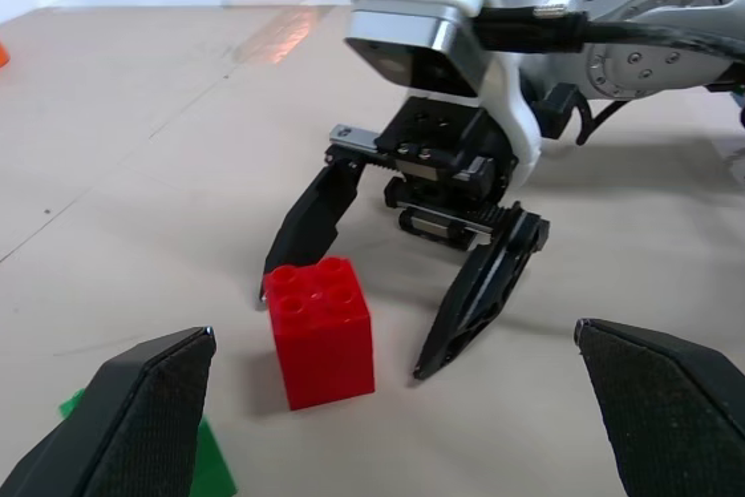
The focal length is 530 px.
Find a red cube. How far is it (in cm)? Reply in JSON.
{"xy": [316, 300], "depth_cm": 16.1}
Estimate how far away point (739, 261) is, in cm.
22.3
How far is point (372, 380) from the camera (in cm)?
17.7
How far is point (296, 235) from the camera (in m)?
0.218
